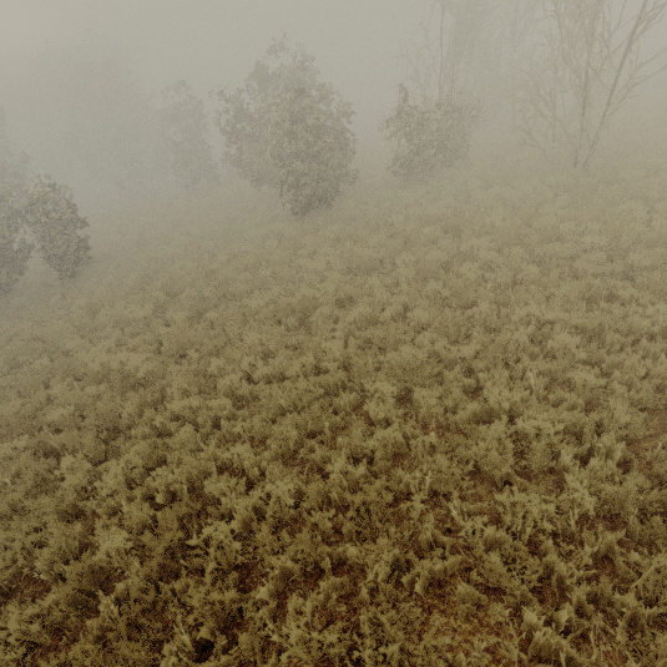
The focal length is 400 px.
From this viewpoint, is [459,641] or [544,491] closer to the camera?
[459,641]

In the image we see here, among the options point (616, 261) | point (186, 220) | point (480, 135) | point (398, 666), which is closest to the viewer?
point (398, 666)

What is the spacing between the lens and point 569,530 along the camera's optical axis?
445 cm

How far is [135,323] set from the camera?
460 inches

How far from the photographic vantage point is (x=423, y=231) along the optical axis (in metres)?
12.9

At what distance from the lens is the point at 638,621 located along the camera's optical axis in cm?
365

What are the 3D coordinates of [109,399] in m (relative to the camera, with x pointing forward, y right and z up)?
(7.91, -4.59, -1.35)

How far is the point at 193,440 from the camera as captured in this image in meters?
6.71

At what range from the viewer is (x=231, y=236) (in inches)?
684

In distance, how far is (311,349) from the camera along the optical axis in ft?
26.4

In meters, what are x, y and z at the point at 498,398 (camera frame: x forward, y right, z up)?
(5.83, 2.36, -0.94)

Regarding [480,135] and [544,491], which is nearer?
[544,491]

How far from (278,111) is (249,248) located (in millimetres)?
5933

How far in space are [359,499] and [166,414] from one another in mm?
4422

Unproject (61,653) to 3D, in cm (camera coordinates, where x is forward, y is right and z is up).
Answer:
(415, -300, -353)

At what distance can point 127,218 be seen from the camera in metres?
29.6

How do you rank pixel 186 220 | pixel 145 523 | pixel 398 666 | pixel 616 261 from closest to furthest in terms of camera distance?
pixel 398 666 → pixel 145 523 → pixel 616 261 → pixel 186 220

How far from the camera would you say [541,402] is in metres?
6.23

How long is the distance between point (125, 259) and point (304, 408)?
606 inches

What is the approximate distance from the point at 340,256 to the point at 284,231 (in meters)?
4.46

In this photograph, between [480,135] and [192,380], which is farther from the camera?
[480,135]
